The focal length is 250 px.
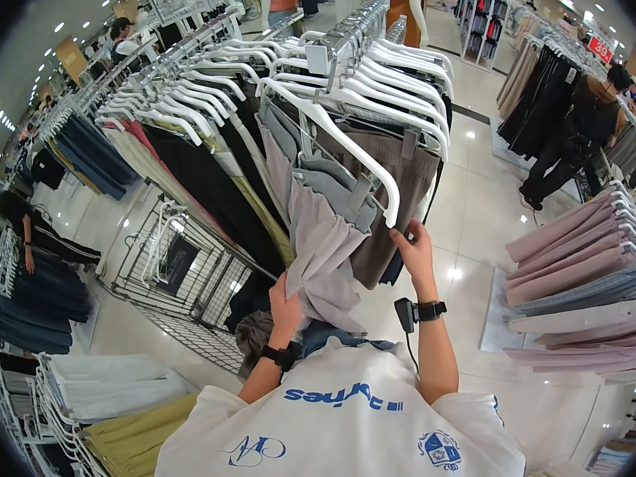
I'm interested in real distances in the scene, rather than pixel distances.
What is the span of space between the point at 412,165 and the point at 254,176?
0.41m

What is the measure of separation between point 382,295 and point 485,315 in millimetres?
787

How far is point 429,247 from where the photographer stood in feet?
1.50

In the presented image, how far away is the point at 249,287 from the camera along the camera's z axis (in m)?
1.02

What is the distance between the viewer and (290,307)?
0.46 meters

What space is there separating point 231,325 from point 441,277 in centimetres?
125.4

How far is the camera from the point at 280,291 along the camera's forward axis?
0.47 metres

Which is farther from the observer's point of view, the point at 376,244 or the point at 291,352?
the point at 376,244

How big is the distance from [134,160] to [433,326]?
1062 millimetres

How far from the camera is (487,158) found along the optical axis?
158.2 cm

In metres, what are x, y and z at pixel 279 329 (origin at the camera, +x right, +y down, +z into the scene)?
(-0.077, 0.182, 0.467)

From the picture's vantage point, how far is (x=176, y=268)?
0.95m

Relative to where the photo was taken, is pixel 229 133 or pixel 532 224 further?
pixel 532 224

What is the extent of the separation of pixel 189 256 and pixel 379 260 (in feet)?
2.68

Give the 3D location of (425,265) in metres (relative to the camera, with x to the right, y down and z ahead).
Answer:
(0.205, 0.052, 0.435)

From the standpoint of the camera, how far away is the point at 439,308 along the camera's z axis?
0.41m

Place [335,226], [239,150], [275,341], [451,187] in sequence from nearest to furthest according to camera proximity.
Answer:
[335,226], [275,341], [239,150], [451,187]

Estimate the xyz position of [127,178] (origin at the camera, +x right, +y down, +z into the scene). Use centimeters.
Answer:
(-168.4, -51.9, 162.5)

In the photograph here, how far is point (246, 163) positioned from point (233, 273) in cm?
71.1

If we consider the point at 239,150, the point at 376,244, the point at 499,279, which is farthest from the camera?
the point at 499,279

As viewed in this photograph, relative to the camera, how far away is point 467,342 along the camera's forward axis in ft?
4.01

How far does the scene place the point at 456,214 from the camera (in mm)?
1519

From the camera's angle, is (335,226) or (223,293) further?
(223,293)
